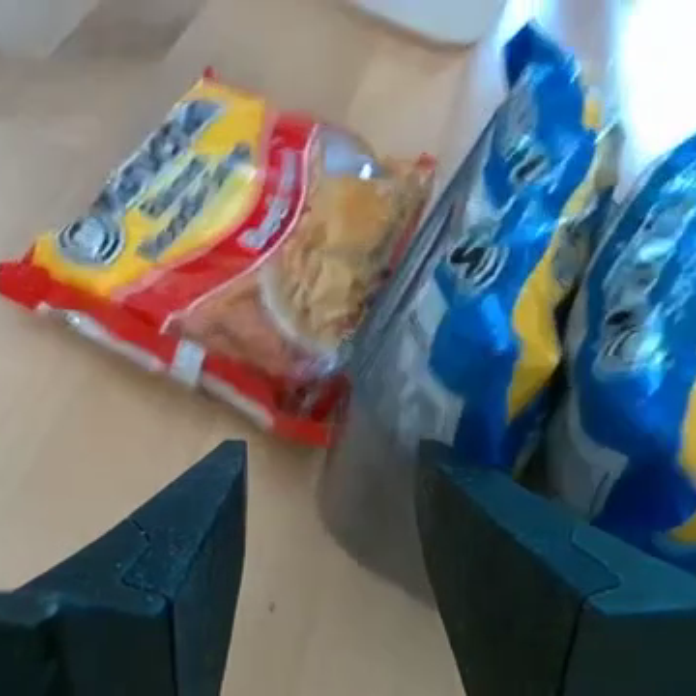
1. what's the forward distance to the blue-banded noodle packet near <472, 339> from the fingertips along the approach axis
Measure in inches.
0.3 in
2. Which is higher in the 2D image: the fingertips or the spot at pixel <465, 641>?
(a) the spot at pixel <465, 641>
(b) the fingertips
(b) the fingertips
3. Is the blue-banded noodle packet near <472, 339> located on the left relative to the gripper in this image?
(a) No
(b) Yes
(a) No
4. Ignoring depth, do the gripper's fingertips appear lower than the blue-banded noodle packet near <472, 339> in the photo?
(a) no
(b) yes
(b) yes
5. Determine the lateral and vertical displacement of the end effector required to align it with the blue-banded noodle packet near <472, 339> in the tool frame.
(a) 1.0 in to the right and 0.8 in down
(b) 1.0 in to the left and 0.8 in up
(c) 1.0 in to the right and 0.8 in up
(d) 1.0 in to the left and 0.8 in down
(c) 1.0 in to the right and 0.8 in up
